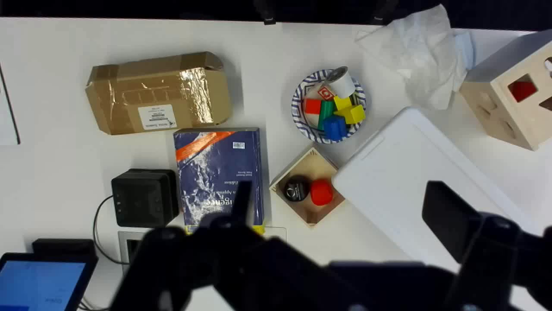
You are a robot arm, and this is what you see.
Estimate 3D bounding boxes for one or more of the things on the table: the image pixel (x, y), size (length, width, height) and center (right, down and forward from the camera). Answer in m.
- brown cardboard box: [191, 90]; [0.291, 0.147, 0.073]; [-0.247, -0.130, 0.680] m

